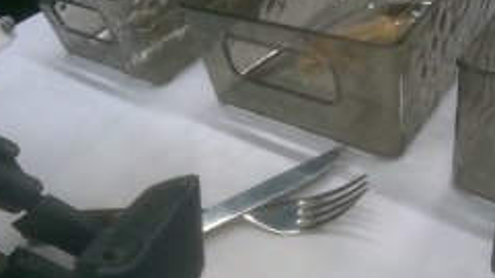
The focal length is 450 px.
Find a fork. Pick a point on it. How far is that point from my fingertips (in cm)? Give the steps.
Where the fingertips would meet: at (343, 199), depth ≈ 11.2 cm
Fork: at (288, 217), depth ≈ 24.2 cm
Forward = object depth − fingertip depth = 24.2 − 11.2 = 13.0 cm
Right of the fingertips ≈ -1.9 cm
Down from the fingertips ≈ 1.7 cm
Total distance = √(forward² + right² + down²) = √(13.0² + (-1.9)² + 1.7²) = 13.2 cm
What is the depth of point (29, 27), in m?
0.486
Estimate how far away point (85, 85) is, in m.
0.381
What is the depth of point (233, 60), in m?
0.291
